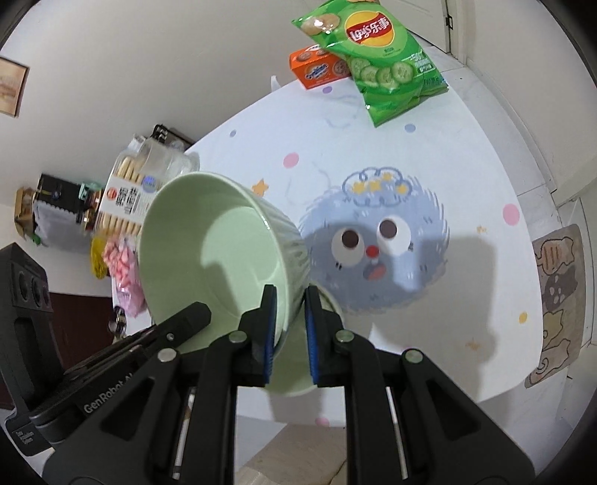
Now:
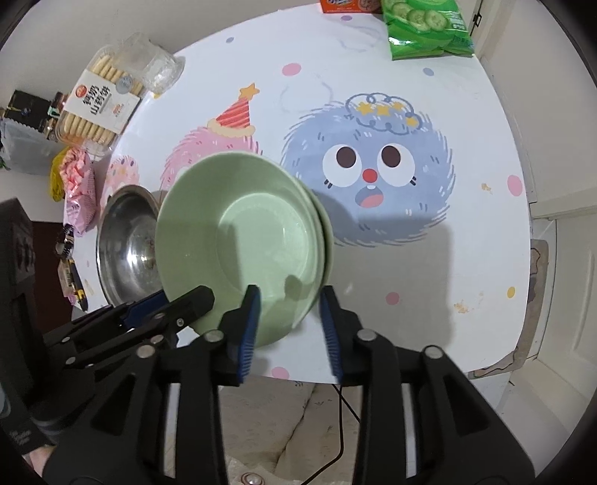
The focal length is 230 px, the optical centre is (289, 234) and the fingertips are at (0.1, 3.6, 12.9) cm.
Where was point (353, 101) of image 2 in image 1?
[348, 183]
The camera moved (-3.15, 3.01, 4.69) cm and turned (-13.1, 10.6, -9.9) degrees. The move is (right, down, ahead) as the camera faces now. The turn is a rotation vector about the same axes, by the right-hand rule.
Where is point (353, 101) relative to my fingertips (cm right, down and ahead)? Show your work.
Match in image 1: (348, 183)
Lens distortion: too large to triangulate
Estimated depth ≈ 21.1 cm
Right of the camera ≈ 7.0 cm
Down from the camera ≈ -14.4 cm
From the fingertips = (right, down, depth) - fingertips = (7.0, -14.4, 21.1) - (0.1, 3.6, 12.9) = (6.9, -18.0, 8.2) cm
If I closed now, would that point be between the fingertips? no
